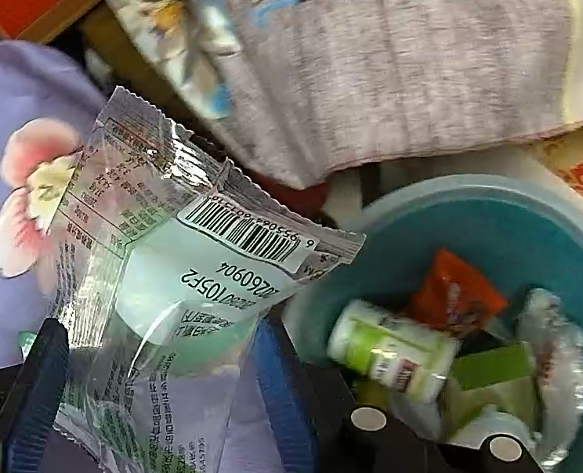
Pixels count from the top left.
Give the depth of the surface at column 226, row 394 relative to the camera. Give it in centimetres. 13.0 centimetres.
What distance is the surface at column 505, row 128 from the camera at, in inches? 13.2 inches.
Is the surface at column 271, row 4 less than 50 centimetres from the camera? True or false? True.
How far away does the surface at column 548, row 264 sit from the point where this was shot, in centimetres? 31.2 centimetres.
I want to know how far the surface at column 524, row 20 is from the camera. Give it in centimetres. 31.5 centimetres.
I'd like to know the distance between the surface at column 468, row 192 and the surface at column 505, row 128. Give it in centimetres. 7.2 centimetres.
